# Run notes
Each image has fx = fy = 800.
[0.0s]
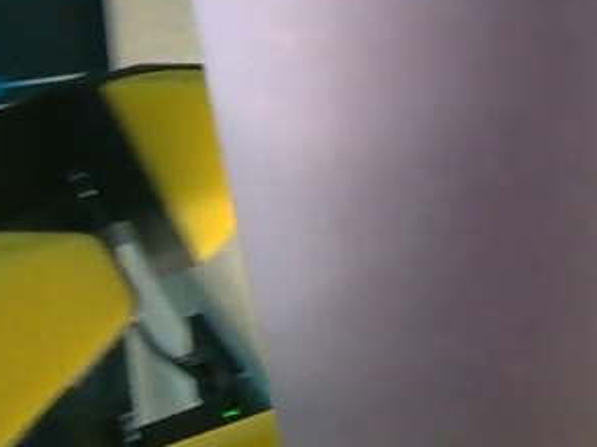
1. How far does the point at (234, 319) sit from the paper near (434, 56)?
Just about 49.0 centimeters.
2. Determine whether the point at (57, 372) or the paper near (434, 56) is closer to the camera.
Going with the paper near (434, 56).
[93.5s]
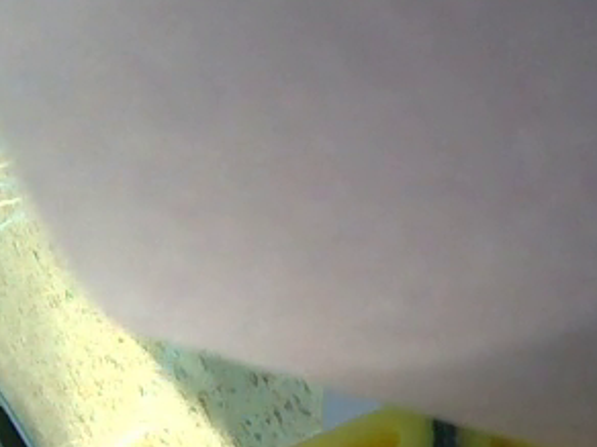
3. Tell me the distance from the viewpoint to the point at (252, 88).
About 10.6 centimeters.
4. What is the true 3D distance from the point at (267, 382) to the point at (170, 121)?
That's roughly 4.8 centimeters.
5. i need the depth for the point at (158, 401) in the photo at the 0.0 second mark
That's 66.9 centimeters.
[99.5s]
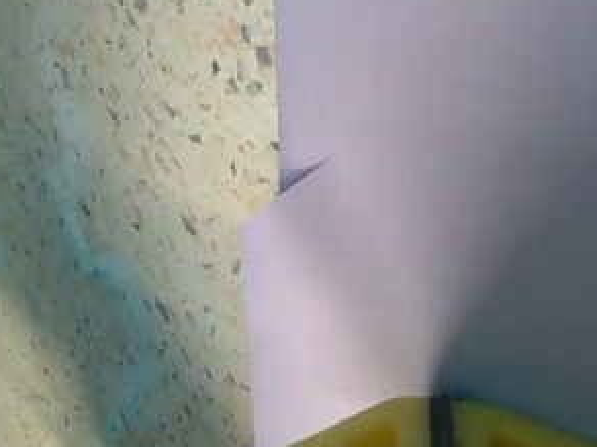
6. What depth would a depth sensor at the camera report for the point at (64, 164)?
About 16.6 centimeters from the camera.
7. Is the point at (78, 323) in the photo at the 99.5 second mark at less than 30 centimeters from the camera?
Yes
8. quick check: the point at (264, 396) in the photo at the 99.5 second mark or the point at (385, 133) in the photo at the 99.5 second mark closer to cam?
The point at (385, 133) in the photo at the 99.5 second mark is closest.
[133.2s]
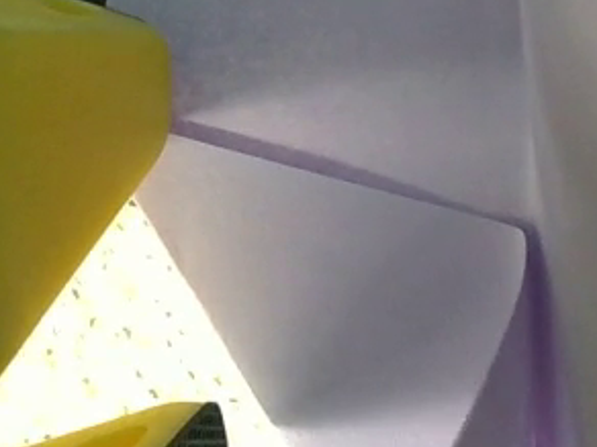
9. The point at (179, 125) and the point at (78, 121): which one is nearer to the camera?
The point at (78, 121) is the nearer one.
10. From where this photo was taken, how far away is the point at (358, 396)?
Looks like 11.5 centimeters.
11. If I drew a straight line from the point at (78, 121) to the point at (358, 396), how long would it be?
Estimated: 5.8 centimeters.
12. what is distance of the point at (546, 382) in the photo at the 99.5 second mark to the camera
The point at (546, 382) in the photo at the 99.5 second mark sits about 7.9 centimeters away.
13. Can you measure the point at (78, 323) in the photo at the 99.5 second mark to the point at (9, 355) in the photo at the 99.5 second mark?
Best guess: 7.5 centimeters.
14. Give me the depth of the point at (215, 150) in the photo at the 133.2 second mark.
Somewhere near 10.6 centimeters.
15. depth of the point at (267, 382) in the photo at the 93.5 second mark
About 14.5 centimeters.
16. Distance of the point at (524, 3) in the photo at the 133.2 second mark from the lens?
That's 8.7 centimeters.
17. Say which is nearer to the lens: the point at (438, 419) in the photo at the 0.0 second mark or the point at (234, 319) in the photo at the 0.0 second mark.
Pretty sure it's the point at (438, 419) in the photo at the 0.0 second mark.
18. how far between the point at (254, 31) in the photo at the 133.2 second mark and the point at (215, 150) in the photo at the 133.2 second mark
I'd say 1.7 centimeters.
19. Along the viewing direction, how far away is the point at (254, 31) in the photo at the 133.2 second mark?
About 10.0 centimeters.
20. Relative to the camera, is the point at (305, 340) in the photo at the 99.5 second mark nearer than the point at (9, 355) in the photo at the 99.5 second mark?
Yes
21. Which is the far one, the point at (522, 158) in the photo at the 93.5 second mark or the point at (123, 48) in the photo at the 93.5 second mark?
The point at (123, 48) in the photo at the 93.5 second mark is further.
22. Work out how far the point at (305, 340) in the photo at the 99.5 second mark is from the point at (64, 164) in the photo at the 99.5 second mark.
Around 7.4 centimeters, point to point.
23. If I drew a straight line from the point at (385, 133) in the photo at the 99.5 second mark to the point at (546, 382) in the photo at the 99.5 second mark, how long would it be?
My estimate is 3.1 centimeters.
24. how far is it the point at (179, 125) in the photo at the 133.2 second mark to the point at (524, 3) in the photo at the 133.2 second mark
Roughly 4.6 centimeters.
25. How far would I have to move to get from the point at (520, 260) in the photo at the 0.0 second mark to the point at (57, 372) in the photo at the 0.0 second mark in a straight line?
My estimate is 9.4 centimeters.
